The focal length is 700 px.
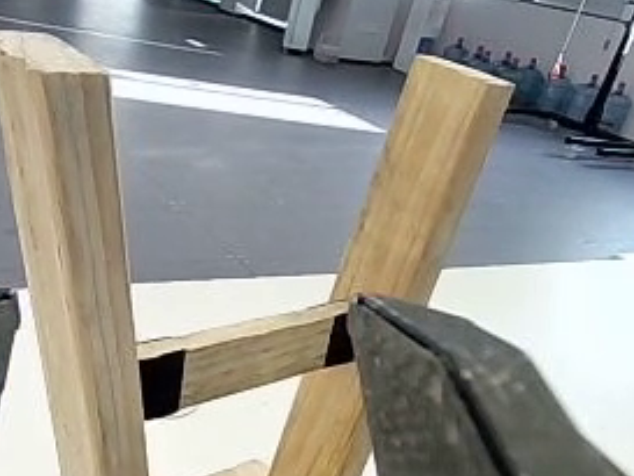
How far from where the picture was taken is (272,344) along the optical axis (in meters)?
0.26

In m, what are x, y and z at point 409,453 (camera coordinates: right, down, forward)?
(0.010, 0.024, 0.080)

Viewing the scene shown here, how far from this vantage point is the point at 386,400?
8.9cm

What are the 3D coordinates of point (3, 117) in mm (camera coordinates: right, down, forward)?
(-81, -32, 174)

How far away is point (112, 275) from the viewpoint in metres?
0.18

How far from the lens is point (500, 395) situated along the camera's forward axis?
71 mm

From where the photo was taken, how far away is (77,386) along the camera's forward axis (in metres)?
0.19

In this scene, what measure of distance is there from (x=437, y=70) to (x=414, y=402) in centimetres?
20.6

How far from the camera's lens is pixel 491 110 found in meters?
0.26

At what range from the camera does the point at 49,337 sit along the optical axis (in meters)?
0.20

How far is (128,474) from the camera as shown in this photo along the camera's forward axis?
0.21 meters

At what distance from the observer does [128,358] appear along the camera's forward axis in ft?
0.64

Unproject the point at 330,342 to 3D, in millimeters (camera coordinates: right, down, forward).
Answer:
(5, 41, 280)
